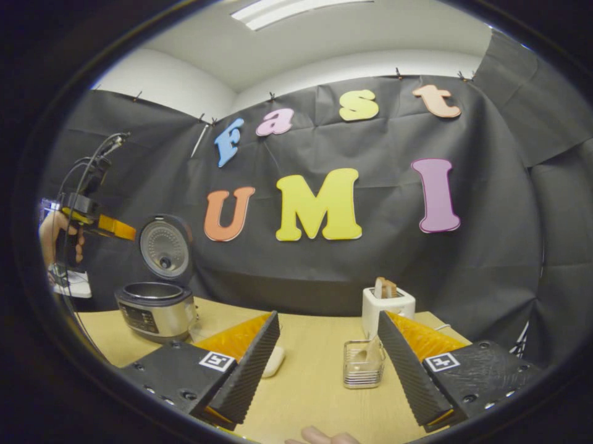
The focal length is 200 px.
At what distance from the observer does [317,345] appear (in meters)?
0.47

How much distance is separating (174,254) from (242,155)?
74.9 centimetres

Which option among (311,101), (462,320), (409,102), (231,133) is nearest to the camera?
(462,320)

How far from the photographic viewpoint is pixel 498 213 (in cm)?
45.0

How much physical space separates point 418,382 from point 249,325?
0.365 ft

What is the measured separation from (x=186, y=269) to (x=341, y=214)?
57.0cm

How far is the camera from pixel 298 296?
0.76 m

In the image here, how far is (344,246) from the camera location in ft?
2.31

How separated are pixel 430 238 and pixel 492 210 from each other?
0.28 m

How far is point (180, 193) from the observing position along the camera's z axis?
46.49 inches

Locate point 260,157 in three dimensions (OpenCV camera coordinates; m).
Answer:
(-0.194, -0.380, 1.000)

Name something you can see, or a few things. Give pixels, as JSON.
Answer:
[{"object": "cooker", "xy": [155, 311]}, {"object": "wire chopstick holder", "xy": [361, 369]}]

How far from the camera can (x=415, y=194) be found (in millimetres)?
604

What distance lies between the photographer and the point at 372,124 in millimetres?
757

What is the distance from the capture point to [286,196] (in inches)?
33.65

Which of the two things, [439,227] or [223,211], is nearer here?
[439,227]

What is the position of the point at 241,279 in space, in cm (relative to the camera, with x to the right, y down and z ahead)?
(-25.7, 28.8, 87.6)

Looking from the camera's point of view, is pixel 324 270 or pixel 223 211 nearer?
pixel 324 270
